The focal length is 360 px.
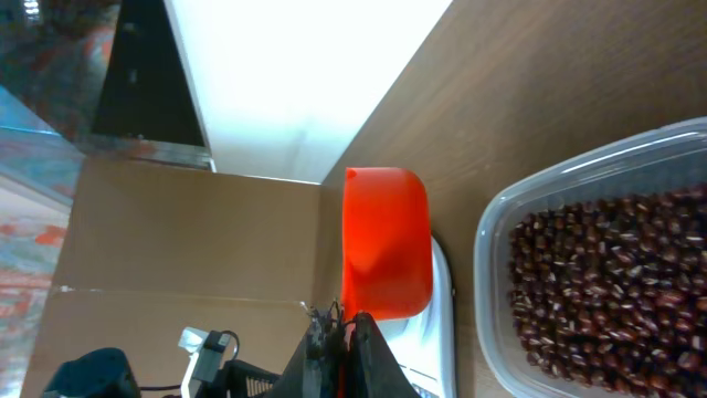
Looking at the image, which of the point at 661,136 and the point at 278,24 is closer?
the point at 661,136

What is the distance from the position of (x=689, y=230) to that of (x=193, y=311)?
1.21 meters

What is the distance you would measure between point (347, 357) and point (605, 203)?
16.7cm

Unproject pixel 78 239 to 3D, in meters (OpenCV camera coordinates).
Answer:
(-0.835, 0.127, 1.093)

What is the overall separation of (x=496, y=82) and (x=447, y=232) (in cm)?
16.9

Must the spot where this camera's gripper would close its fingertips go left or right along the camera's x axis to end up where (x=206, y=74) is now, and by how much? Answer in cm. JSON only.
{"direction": "left", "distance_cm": 28.3}

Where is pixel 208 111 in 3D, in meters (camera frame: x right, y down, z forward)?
(-0.336, -0.205, 0.844)

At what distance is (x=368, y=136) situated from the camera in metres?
0.78

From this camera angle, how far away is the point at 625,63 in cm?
22.9

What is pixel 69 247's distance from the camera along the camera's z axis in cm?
108.3

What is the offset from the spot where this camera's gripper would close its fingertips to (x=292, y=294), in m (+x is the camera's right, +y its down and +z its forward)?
(-0.195, 0.290, 1.110)

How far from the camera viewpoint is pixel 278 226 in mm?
1237

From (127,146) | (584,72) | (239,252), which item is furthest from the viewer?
(127,146)

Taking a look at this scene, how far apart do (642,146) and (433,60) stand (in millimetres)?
408

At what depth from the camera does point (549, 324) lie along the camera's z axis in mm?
192

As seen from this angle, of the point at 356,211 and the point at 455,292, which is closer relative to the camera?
the point at 356,211

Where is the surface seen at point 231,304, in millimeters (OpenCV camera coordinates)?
(-383, 343, 1150)

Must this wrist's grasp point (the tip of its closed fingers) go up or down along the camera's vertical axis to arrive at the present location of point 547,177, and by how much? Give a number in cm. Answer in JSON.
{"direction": "up", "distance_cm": 4.5}

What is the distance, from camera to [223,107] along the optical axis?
82.0 cm

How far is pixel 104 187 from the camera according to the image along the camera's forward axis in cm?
114.2

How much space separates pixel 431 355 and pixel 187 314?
3.184 feet

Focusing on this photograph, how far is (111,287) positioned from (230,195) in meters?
0.45

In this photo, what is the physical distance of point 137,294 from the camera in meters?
1.09

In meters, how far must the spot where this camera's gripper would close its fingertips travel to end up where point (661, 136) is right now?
0.14

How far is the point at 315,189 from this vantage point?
1294mm

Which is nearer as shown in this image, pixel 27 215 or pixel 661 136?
pixel 661 136

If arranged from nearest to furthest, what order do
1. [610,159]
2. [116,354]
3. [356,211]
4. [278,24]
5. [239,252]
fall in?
[356,211], [610,159], [116,354], [278,24], [239,252]
